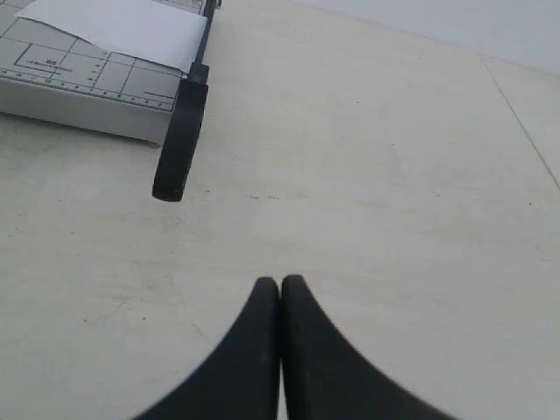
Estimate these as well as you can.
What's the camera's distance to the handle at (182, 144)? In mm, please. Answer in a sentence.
In camera coordinates, the handle at (182, 144) has a depth of 267 mm.
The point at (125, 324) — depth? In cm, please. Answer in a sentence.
The camera sees the point at (125, 324) at a depth of 25.0 cm.
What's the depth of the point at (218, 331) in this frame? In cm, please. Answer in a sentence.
The camera sees the point at (218, 331) at a depth of 26.1 cm.
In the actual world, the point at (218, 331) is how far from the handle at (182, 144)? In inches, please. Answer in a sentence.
From the point at (218, 331) to the handle at (182, 144) it is 4.6 in.
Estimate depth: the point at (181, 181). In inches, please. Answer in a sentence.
The point at (181, 181) has a depth from the camera of 9.9 in.
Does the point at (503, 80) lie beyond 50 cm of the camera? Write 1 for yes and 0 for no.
1
